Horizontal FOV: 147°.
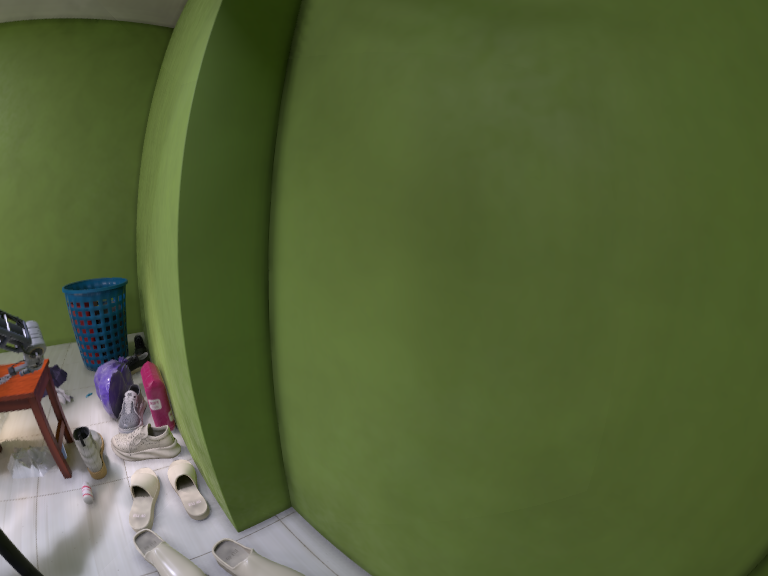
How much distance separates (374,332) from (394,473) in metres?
0.228

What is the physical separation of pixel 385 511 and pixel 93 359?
1.805 metres

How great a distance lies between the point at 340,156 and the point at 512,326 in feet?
1.081

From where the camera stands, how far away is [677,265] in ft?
0.539

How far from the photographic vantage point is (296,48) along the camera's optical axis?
1.568ft

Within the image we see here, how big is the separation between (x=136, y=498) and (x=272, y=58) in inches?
48.22

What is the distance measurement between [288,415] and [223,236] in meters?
0.399

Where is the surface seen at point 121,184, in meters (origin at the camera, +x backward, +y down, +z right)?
(-1.539, -0.772, -1.959)

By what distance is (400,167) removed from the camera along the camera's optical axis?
344 mm

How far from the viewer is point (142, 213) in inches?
45.30

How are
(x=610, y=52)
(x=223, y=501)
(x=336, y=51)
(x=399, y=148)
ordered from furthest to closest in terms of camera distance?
(x=223, y=501) → (x=336, y=51) → (x=399, y=148) → (x=610, y=52)

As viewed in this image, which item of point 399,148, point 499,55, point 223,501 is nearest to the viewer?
point 499,55

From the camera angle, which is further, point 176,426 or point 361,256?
point 176,426

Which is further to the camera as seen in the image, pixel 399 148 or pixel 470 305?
pixel 399 148

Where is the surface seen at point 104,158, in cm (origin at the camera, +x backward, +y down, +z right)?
(-137.6, -95.4, -205.9)

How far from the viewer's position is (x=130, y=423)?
0.797 meters

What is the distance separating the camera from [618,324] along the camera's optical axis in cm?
20.5

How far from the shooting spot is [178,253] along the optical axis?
0.430 meters

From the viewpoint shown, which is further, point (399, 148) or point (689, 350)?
point (399, 148)

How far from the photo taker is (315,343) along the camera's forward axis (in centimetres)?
49.2

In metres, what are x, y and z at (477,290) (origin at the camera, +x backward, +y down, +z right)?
(-0.297, 0.003, 0.096)

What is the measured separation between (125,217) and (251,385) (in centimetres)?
209.2

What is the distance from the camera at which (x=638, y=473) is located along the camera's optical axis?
0.181m
